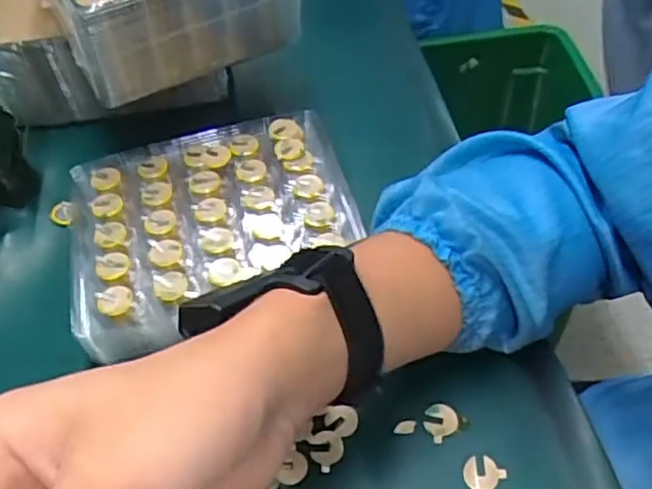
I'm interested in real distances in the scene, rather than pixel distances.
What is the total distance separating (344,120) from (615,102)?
59.9 cm

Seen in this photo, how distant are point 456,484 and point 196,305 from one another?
0.519ft

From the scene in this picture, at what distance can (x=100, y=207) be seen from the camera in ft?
1.35

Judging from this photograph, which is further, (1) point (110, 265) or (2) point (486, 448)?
(1) point (110, 265)

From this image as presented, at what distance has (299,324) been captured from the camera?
0.25 meters

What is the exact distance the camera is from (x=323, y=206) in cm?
40.2

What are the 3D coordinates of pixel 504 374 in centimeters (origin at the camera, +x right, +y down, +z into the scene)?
(9.9, 7.2, 35.8)

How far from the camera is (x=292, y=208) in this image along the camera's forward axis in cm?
40.4

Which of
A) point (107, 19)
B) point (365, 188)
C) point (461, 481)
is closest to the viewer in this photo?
point (461, 481)

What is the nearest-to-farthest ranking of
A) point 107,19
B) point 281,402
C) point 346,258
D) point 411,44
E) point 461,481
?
1. point 281,402
2. point 346,258
3. point 461,481
4. point 107,19
5. point 411,44

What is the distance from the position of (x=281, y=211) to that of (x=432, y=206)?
11.7 centimetres

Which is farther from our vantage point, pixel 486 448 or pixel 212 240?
pixel 212 240

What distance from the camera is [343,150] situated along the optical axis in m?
1.01

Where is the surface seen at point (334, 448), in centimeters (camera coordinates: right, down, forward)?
(0.5, 10.7, 34.0)

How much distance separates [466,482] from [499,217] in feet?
0.44

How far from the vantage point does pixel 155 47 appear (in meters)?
0.40

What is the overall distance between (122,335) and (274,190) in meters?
0.13

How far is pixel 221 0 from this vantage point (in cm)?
38.9

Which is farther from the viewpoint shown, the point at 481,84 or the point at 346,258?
the point at 481,84

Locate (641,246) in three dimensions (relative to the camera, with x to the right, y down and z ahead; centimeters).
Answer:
(15.9, 0.1, 32.6)

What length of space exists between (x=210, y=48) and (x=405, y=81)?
0.56m

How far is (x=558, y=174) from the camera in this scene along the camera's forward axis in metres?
0.35

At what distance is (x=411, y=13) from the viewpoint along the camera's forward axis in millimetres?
814
